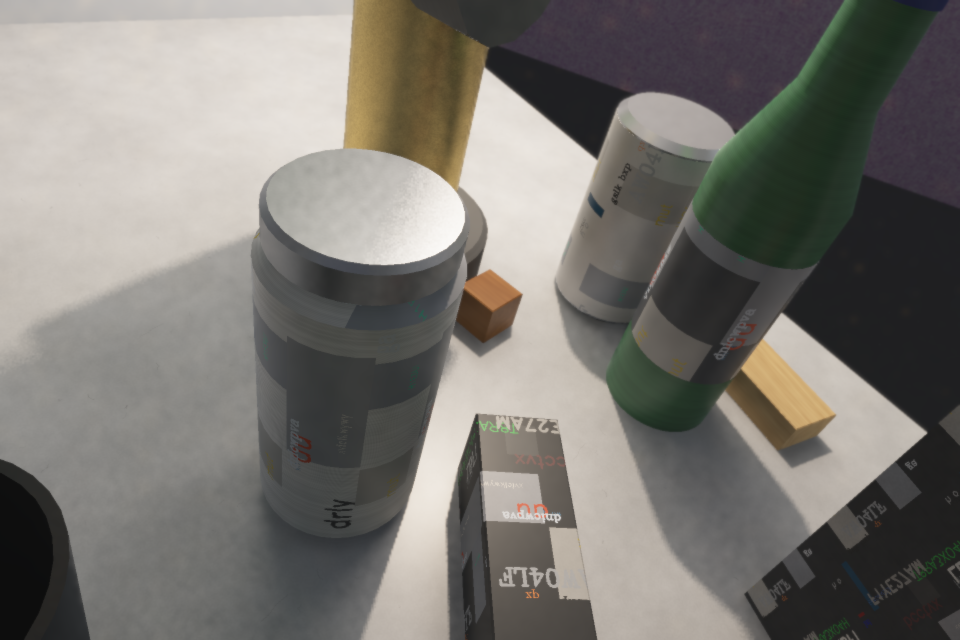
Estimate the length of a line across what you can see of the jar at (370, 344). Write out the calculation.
Real size ~ 6.0 cm
Edges: (254, 337), (447, 349)
Size in the image = sqrt((447 - 254)**2 + (349 - 337)**2) = 193 px
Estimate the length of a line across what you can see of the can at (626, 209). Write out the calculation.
Real size ~ 13.0 cm
Edges: (573, 304), (688, 100)
Size in the image = sqrt((688 - 573)**2 + (304 - 100)**2) = 234 px
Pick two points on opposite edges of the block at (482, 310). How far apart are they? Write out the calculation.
Real size ~ 3.4 cm
Edges: (468, 330), (505, 282)
Size in the image = sqrt((505 - 468)**2 + (330 - 282)**2) = 61 px
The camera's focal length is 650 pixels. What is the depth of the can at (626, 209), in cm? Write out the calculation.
Distance from the camera = focal length * real size / size in the image = 650 * 13.0 / 234 = 36.1 cm
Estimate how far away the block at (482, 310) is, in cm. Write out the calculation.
Distance from the camera = focal length * real size / size in the image = 650 * 3.4 / 61 = 36.2 cm
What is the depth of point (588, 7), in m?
2.749
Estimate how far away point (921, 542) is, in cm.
21.1
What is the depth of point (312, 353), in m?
0.189
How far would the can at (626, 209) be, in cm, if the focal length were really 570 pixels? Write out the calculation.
Distance from the camera = focal length * real size / size in the image = 570 * 13.0 / 234 = 31.7 cm
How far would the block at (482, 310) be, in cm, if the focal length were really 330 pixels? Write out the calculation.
Distance from the camera = focal length * real size / size in the image = 330 * 3.4 / 61 = 18.4 cm
